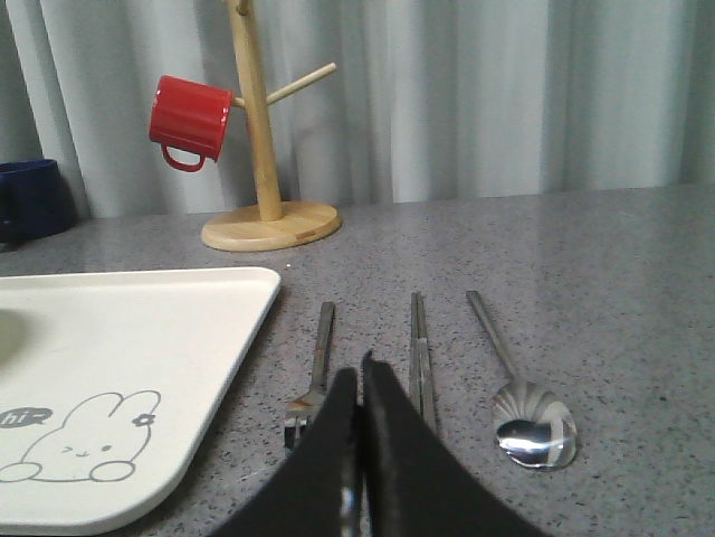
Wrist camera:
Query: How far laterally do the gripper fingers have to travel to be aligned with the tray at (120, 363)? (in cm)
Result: 15.2 cm left
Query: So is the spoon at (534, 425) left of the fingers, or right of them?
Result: right
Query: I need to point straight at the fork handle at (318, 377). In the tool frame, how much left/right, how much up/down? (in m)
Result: 0.024 m left, 0.105 m down
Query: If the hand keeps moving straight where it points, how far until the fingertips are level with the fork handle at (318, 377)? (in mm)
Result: 173 mm
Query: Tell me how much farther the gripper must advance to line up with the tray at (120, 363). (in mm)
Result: 205 mm
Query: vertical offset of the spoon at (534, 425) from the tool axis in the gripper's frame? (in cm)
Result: 8.9 cm down
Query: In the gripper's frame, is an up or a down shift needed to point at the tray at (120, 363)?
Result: down
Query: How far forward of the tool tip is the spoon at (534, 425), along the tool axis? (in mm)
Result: 110 mm
